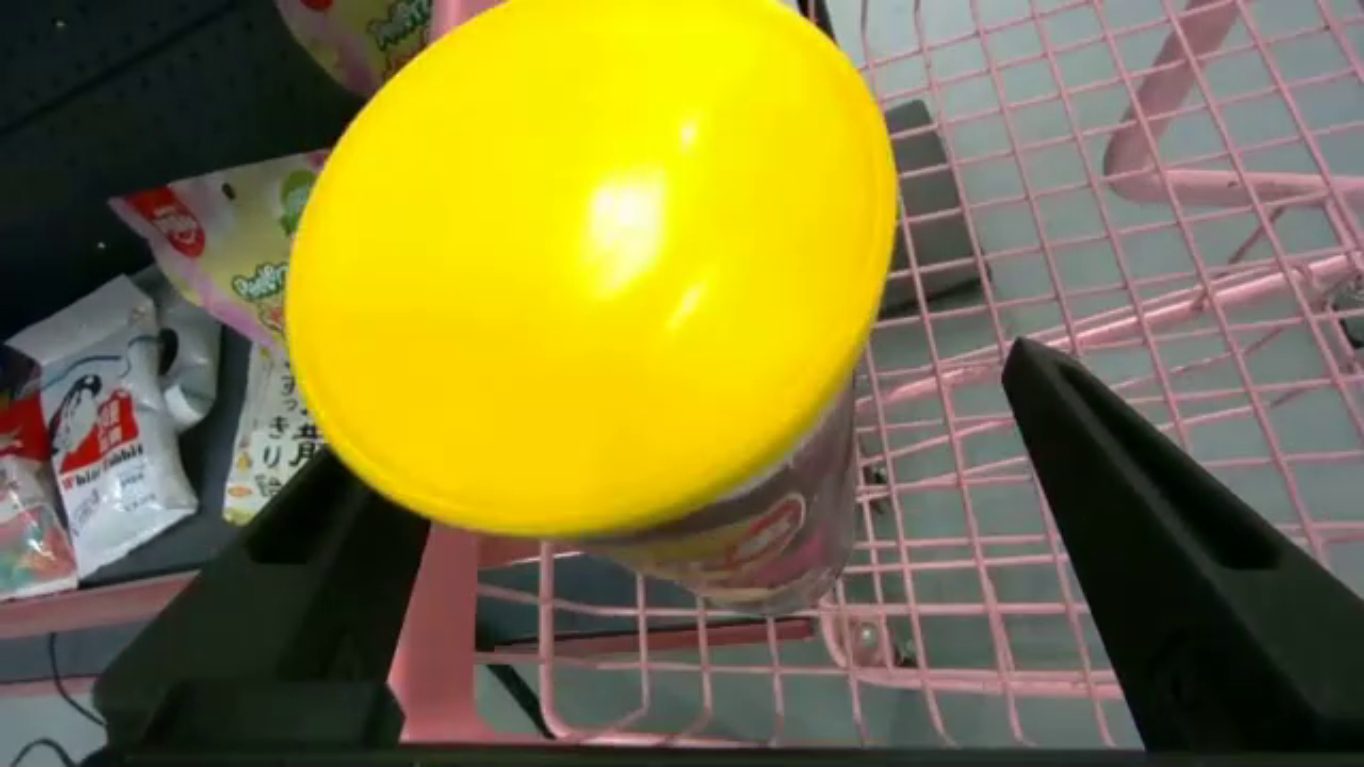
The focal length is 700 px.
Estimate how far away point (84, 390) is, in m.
0.559
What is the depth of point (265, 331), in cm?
37.3
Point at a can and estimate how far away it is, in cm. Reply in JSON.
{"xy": [597, 275], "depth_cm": 6.9}
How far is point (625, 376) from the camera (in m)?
0.066
